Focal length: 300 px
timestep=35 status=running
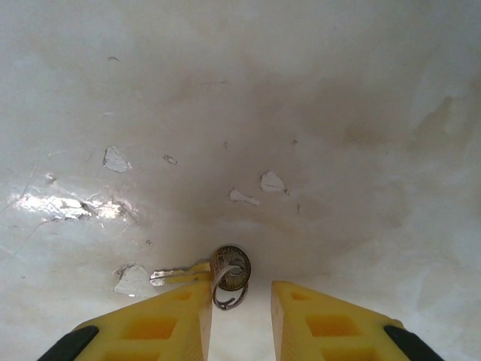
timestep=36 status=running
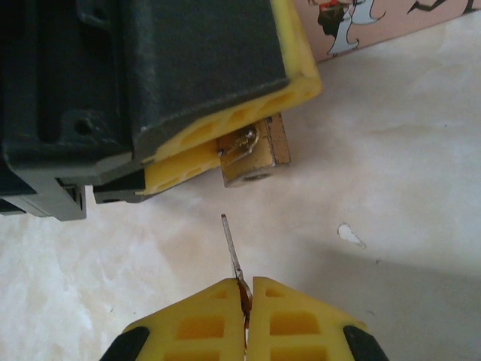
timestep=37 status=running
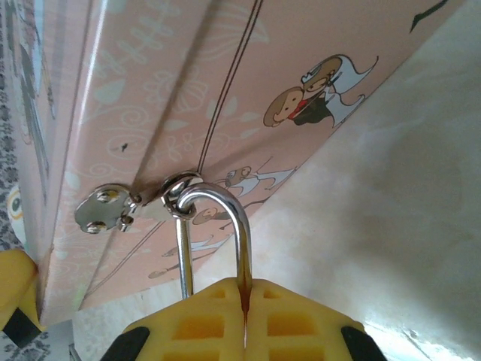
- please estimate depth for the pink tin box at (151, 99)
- 5.7 cm
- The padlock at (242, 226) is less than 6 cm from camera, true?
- nope
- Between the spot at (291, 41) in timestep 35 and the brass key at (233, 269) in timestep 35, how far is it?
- 7.2 cm
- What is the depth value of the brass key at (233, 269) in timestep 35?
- 9.9 cm
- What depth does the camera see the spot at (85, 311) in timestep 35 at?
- 10.1 cm
